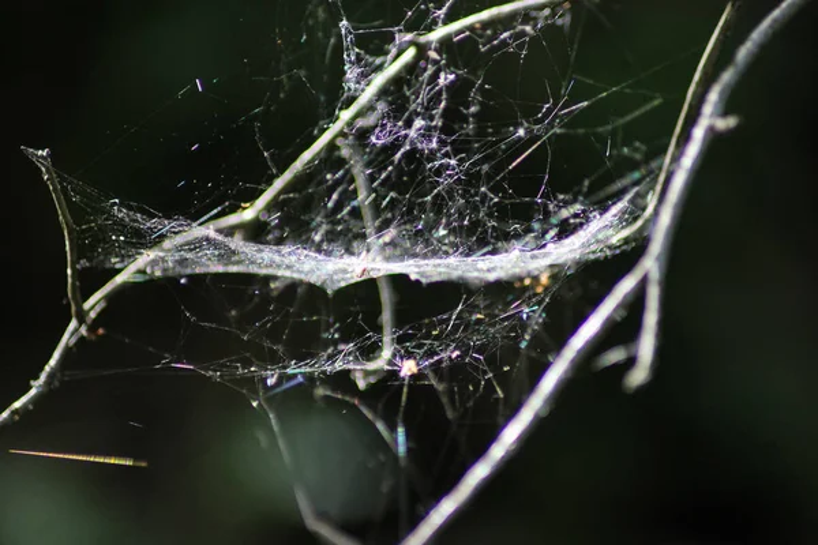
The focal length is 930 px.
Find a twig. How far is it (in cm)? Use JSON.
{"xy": [374, 252], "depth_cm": 27.7}
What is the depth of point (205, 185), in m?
0.290
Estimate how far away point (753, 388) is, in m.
0.385
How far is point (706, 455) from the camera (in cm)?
38.4
